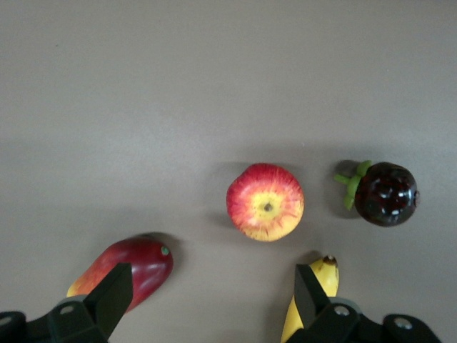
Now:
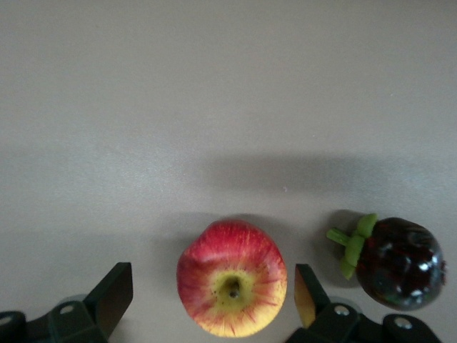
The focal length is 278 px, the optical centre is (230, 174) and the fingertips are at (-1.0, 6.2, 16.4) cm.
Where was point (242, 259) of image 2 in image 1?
[273, 185]
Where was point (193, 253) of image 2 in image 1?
[240, 181]
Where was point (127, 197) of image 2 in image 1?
[183, 152]
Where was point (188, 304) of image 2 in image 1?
[236, 216]
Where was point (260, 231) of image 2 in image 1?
[285, 169]
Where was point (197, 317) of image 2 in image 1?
[242, 225]
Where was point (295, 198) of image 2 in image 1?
[311, 151]
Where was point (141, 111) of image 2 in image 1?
[194, 86]
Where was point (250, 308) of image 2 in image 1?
[279, 217]
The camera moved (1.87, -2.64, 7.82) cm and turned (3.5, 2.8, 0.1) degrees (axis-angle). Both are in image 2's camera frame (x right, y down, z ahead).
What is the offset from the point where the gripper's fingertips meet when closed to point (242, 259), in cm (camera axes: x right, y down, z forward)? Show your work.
Match in image 1: (273, 185)
Lens distortion: small
Without the rotation = (273, 185) rotated by (-3.5, -2.8, -0.1) degrees = (259, 202)
Disparity in y = 202 - 259 = -57 px
Pixels from centre = 202 - 174 = 28 px
Depth = (focal length · move down - pixels from centre · move ahead) / disparity = (278 · (-2.64) - 28 · 7.82) / (-57) = (-733.92 - 218.96) / (-57) = -952.88 / (-57) = 16.7 cm
Right of the camera = (x - centre x) · depth / focal length = (242 - 230) · 16.7 / 278 = 0.7 cm
Down from the camera = (y - centre y) · depth / focal length = (259 - 174) · 16.7 / 278 = 5.1 cm
From the fingertips = (right, down, depth) - fingertips = (0.7, 5.1, 16.7) - (-1.0, 6.2, 16.4) = (1.7, -1.1, 0.3) cm
Is that point where the fingertips would close? maybe
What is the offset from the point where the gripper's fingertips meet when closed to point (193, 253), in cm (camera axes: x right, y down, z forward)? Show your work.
Match in image 1: (240, 181)
Lens distortion: small
Without the rotation = (240, 181) rotated by (-3.5, -2.8, -0.1) degrees = (226, 198)
Disparity in y = 198 - 253 = -55 px
Pixels from centre = 198 - 174 = 24 px
Depth = (focal length · move down - pixels from centre · move ahead) / disparity = (278 · (-2.64) - 24 · 7.82) / (-55) = (-733.92 - 187.68) / (-55) = -921.6 / (-55) = 16.8 cm
Right of the camera = (x - centre x) · depth / focal length = (193 - 230) · 16.8 / 278 = -2.2 cm
Down from the camera = (y - centre y) · depth / focal length = (253 - 174) · 16.8 / 278 = 4.8 cm
From the fingertips = (right, down, depth) - fingertips = (-2.2, 4.8, 16.8) - (-1.0, 6.2, 16.4) = (-1.2, -1.4, 0.4) cm
Is that point where the fingertips would close? maybe
